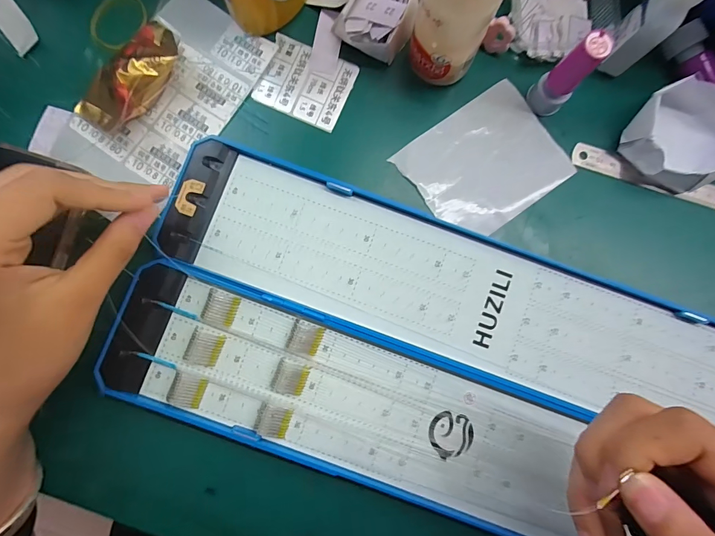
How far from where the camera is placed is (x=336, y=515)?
24.0cm

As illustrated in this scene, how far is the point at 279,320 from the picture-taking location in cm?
24.3

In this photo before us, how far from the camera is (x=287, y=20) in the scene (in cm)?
26.2

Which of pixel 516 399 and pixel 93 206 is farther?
pixel 516 399

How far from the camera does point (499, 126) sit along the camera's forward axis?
0.260 metres

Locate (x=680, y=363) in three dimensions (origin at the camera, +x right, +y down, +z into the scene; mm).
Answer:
(218, 64, 250)

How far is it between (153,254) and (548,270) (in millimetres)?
260

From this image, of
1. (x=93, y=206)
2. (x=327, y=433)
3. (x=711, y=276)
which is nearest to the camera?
(x=93, y=206)

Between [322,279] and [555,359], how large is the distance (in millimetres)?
164

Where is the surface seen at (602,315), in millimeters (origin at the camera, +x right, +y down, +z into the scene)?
(165, 32, 249)

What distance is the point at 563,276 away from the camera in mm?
250

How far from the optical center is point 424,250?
0.249 metres

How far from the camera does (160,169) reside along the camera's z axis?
0.833ft

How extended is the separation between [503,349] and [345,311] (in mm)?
107

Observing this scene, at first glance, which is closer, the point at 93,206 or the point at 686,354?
the point at 93,206

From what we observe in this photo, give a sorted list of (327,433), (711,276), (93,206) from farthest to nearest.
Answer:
1. (711,276)
2. (327,433)
3. (93,206)

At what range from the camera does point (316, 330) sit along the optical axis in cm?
24.2

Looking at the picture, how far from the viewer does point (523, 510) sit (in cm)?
23.6

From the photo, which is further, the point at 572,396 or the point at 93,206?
the point at 572,396

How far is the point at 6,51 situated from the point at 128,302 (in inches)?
7.64

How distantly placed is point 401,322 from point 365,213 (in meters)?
0.077

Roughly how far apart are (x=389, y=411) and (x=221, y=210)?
0.172 m

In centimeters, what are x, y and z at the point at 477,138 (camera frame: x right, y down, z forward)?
(8.4, -9.0, 25.9)
